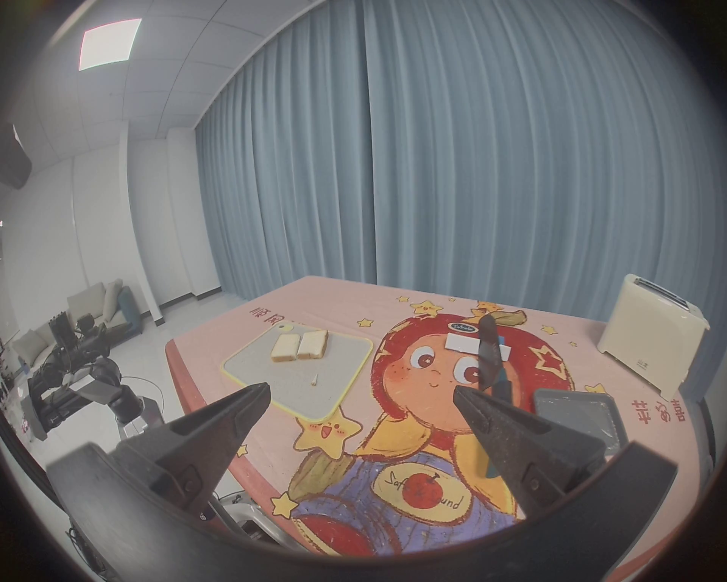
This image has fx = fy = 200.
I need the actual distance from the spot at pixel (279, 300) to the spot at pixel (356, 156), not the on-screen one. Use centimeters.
Looks like 90.8 cm.
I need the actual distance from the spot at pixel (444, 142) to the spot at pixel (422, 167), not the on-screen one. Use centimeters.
Looks like 17.1 cm.
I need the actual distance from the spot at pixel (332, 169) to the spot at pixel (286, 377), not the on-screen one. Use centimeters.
Looks like 121.4 cm.
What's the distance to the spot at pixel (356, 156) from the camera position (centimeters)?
It's 98.3 cm away.
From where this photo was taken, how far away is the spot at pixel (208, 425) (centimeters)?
Close to 4.8 cm.
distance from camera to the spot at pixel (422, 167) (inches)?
Around 34.7 in.
